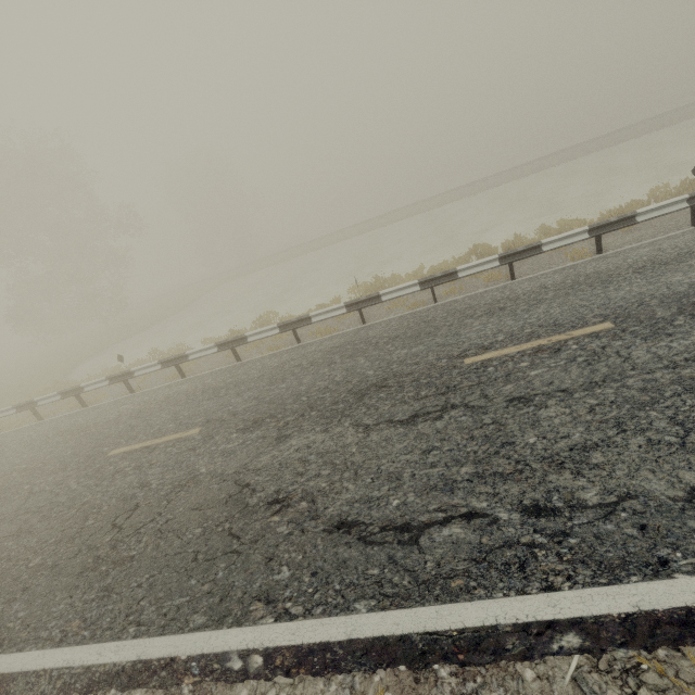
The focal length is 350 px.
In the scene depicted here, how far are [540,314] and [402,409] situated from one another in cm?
336

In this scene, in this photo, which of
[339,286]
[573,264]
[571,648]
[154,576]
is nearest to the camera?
[571,648]

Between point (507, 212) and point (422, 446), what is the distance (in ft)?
73.2

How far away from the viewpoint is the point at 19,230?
82.5 ft

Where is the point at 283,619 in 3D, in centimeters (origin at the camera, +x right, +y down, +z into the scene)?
(-57, 245, 312)

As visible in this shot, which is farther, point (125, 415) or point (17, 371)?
point (17, 371)

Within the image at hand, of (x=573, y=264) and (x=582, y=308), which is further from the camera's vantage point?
(x=573, y=264)

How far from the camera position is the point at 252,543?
396cm

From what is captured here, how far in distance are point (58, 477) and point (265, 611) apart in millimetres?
6489

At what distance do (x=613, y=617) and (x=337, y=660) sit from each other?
6.74 ft

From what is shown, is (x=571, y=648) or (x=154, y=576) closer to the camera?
(x=571, y=648)

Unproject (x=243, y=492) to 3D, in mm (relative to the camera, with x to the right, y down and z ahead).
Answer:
(-1420, 1985, 4758)

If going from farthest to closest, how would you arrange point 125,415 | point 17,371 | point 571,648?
point 17,371 > point 125,415 > point 571,648

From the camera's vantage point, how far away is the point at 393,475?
4.12 m

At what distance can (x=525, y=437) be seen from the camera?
3.95 m

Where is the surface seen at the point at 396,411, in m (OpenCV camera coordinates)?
(0.74, 0.95, 5.20)

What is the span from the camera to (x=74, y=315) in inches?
1233

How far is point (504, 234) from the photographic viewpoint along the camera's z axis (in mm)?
16766

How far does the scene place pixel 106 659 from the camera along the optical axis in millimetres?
3369

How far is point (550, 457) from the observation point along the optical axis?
11.9 ft
